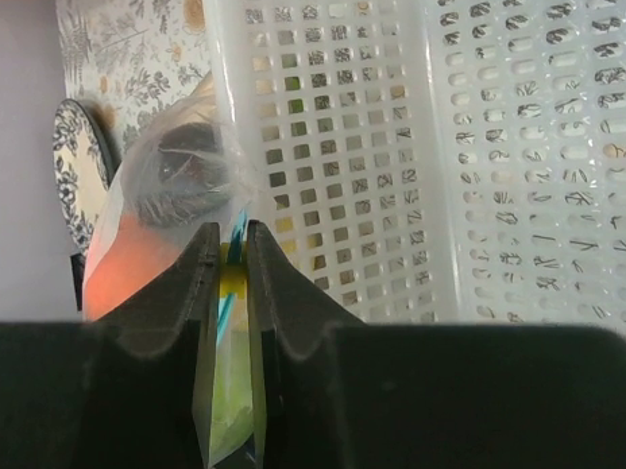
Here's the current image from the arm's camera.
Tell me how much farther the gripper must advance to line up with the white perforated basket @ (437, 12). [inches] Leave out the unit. 5.5
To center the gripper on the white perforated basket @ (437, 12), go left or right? right
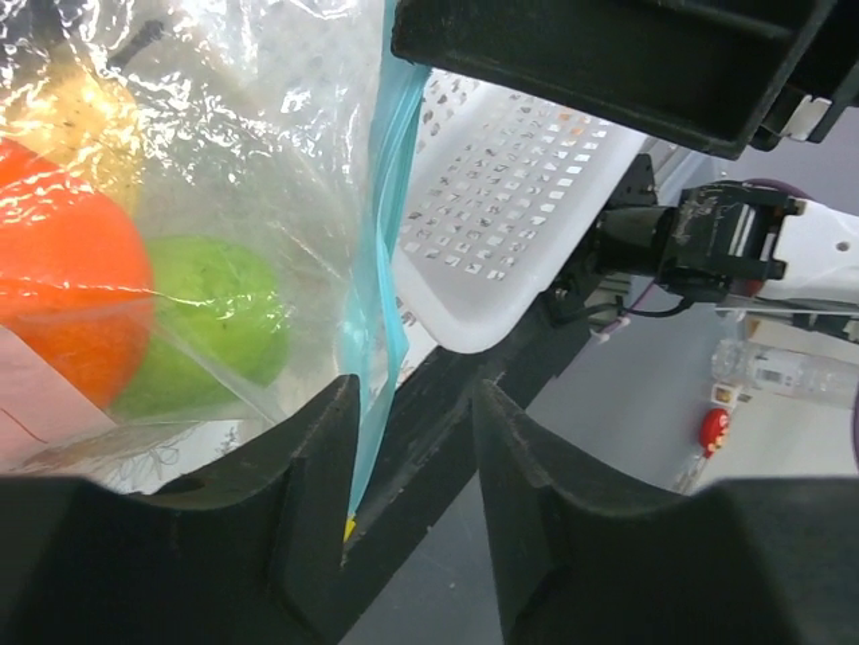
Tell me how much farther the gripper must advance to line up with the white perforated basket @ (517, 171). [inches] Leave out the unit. 7.3
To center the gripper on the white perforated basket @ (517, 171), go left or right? right
